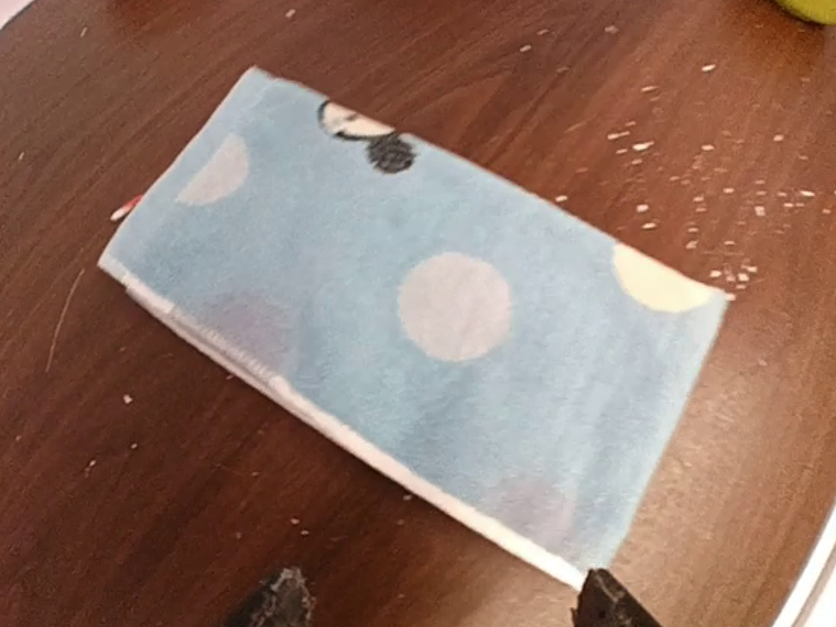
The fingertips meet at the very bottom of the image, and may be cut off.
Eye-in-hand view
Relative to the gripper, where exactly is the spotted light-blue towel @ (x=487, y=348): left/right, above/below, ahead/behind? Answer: The move is 0.018 m right, 0.002 m up and 0.112 m forward.
